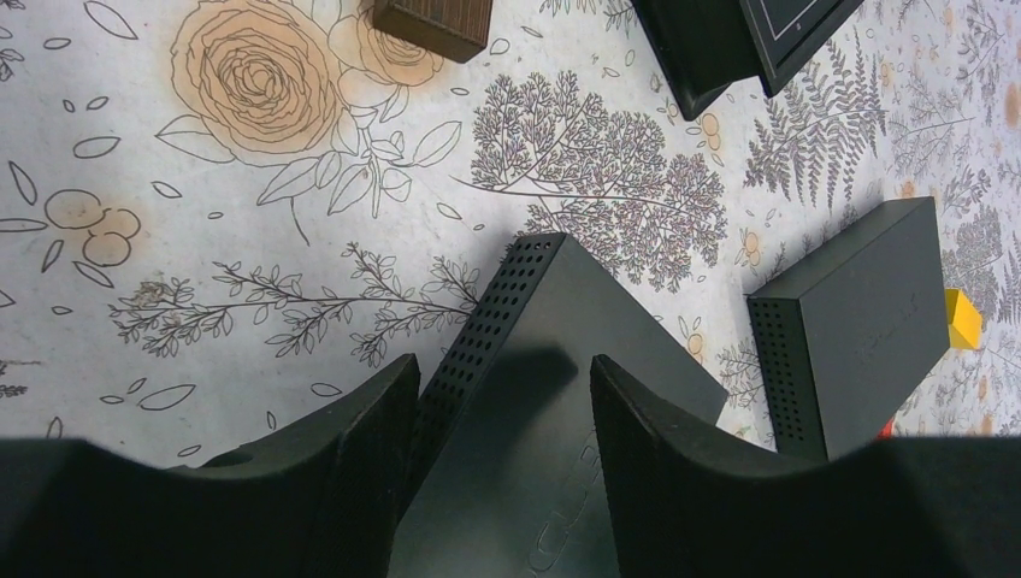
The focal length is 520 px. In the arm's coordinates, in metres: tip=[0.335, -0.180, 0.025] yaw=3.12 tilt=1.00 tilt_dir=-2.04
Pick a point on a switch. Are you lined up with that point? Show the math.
Switch: pixel (531, 399)
Going straight down, the gripper lands at: (505, 359)
Error right in the image: about 0.005 m
Error up in the image: about -0.011 m
Image right, in the arm's axes = (cos(yaw), sin(yaw)) = (cos(3.12), sin(3.12)) = (-1.000, 0.022)
Image up, in the arm's axes = (-sin(yaw), cos(yaw)) = (-0.022, -1.000)
Move = error right * image right + error up * image up = 0.005 * (-1.000, 0.022) + (-0.011) * (-0.022, -1.000) = (-0.005, 0.011) m
Goal = tip + move = (0.335, -0.180) + (-0.005, 0.011) = (0.330, -0.169) m
Length of the move = sqrt((-0.005)^2 + 0.011^2) = 0.012 m
Lined up (within 0.02 m)? 0.012 < 0.02, so yes
